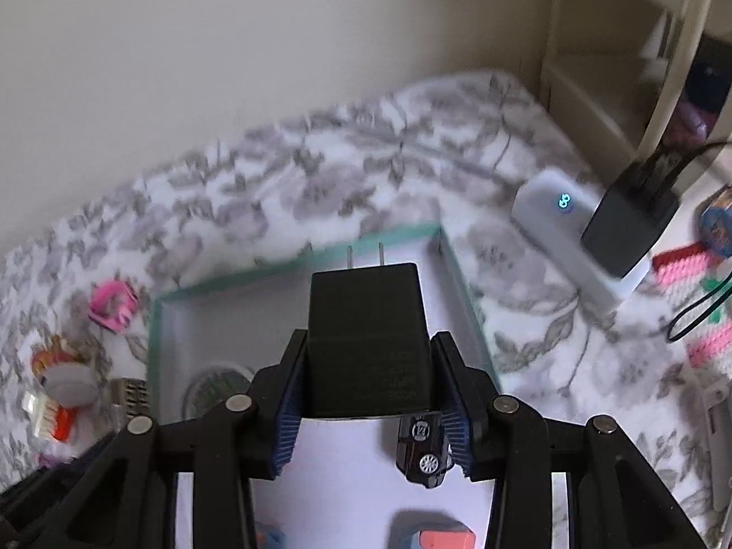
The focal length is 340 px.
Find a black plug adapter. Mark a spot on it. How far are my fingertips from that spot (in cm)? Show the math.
Where the fingertips would meet: pixel (370, 343), depth ≈ 12.9 cm
Black plug adapter: pixel (369, 365), depth ≈ 9.7 cm
Ahead = object depth - fingertip depth = 9.7 - 12.9 = -3.2 cm
Right of the fingertips ≈ -0.1 cm
Down from the fingertips ≈ -0.2 cm
Straight-line distance = √(ahead² + right² + down²) = √((-3.2)² + (-0.1)² + (-0.2)²) = 3.2 cm
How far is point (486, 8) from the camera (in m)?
0.320
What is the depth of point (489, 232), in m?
0.253
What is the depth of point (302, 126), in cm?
35.5
